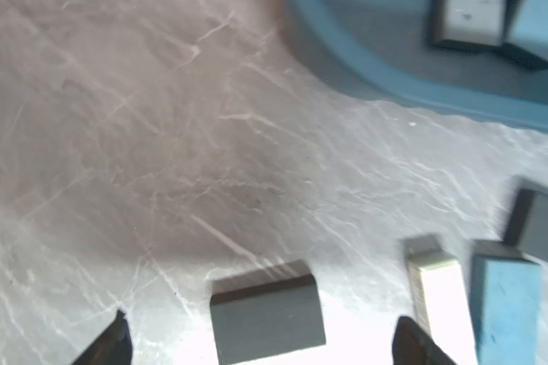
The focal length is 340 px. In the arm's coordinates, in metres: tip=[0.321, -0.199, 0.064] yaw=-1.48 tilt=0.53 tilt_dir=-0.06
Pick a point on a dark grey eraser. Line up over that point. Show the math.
Dark grey eraser: pixel (266, 319)
Where the gripper would land: (255, 277)
Gap right in the image: about 0.005 m
Gap up in the image: about -0.014 m
Image right, in the arm's axes = (cos(yaw), sin(yaw)) = (cos(-1.48), sin(-1.48)) = (0.091, -0.996)
Image up, in the arm's axes = (-sin(yaw), cos(yaw)) = (0.996, 0.091)
Move = gap right * image right + gap up * image up = 0.005 * (0.091, -0.996) + (-0.014) * (0.996, 0.091) = (-0.013, -0.006) m
Target = tip + move = (0.321, -0.199) + (-0.013, -0.006) = (0.308, -0.205) m
Distance to move = sqrt((-0.013)^2 + (-0.006)^2) = 0.014 m
Already lined up (within 0.02 m)? 0.014 < 0.02, so yes
